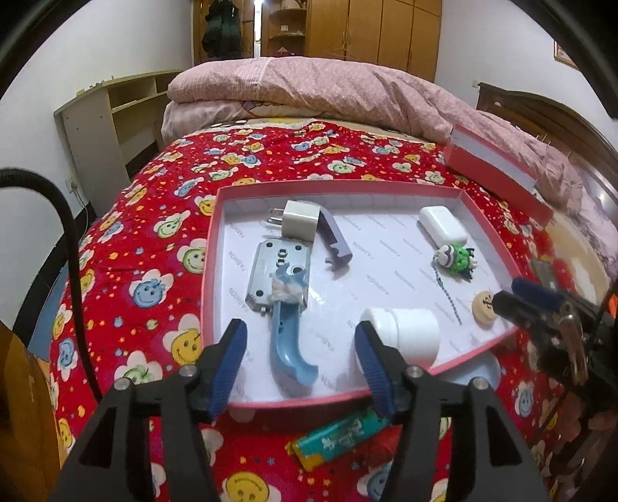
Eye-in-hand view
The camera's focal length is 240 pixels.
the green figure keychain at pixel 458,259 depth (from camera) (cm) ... 18.1
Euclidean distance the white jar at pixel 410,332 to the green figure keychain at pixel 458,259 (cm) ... 11.6
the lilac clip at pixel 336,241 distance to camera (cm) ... 18.3
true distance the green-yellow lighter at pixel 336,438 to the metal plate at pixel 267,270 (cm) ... 12.5
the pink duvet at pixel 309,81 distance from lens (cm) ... 55.3
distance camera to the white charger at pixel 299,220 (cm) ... 18.5
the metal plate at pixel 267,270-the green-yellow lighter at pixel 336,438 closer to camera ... green-yellow lighter
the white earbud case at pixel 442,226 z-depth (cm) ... 20.1
